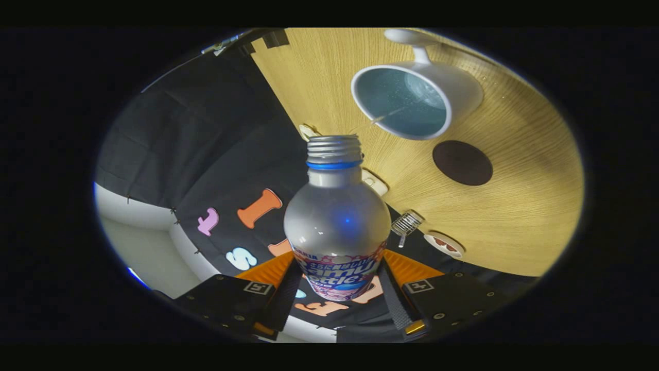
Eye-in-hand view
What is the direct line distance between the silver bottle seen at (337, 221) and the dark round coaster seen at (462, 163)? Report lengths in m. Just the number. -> 0.168
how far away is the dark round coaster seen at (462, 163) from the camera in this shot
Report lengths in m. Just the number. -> 0.147
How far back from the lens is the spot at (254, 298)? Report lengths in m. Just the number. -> 0.061
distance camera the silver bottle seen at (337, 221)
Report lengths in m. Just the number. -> 0.082
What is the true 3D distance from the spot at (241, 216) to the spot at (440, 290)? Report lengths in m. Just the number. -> 0.725
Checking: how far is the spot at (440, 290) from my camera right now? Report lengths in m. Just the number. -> 0.059
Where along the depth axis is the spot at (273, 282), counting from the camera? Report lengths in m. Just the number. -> 0.085
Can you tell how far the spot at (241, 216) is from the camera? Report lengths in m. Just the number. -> 0.633
